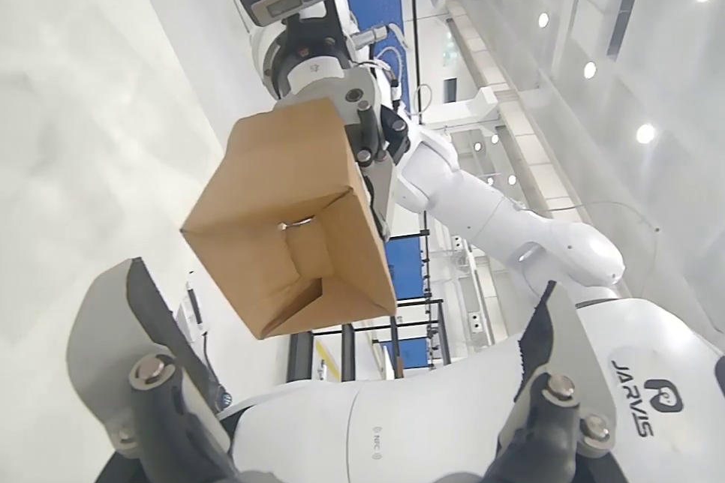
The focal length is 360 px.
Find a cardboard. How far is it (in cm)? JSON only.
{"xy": [287, 246], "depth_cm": 18.7}
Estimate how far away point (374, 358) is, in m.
3.735
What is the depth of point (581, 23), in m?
4.743
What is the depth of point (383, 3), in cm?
244.0
